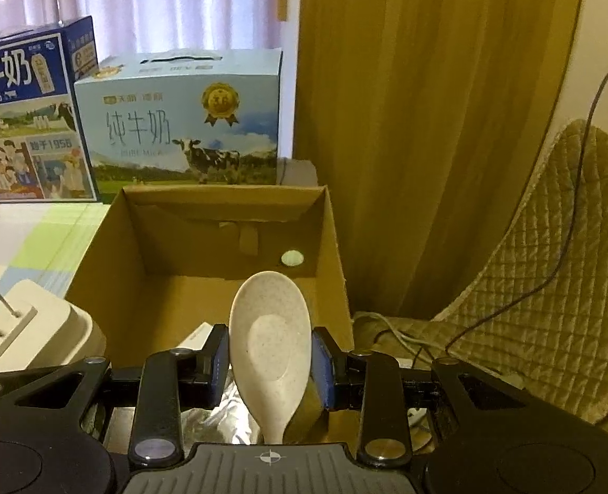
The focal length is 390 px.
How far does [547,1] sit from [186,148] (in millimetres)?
654

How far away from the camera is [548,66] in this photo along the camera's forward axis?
1.858 feet

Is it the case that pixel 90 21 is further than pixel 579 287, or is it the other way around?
pixel 579 287

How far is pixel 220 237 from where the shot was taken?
413 millimetres

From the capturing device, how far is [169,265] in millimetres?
445

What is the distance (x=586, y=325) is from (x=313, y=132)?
0.55 metres

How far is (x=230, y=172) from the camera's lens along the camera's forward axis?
52.5 centimetres

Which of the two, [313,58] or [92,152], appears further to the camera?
[313,58]

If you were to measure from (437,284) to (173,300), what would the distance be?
69.1cm

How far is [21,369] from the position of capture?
0.410 feet

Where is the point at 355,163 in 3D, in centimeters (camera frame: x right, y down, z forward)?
(9.3, -14.8, 69.0)

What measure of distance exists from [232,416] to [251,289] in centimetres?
15.3

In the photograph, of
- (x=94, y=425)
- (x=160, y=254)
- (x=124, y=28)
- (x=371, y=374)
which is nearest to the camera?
(x=94, y=425)

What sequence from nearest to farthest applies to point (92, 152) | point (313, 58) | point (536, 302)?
1. point (92, 152)
2. point (313, 58)
3. point (536, 302)

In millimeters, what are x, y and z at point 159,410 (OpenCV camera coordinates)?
(-27, 32, 67)

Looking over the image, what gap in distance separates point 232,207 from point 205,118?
0.512 feet

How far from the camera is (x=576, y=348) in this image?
484mm

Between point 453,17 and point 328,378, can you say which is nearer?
point 328,378

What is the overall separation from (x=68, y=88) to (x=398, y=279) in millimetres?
771

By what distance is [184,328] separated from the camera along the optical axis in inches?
15.94

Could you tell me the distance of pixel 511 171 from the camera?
28.42 inches

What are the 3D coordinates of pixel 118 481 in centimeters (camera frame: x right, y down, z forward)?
(-2.8, 3.7, 4.8)

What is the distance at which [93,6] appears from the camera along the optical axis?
1.09 meters
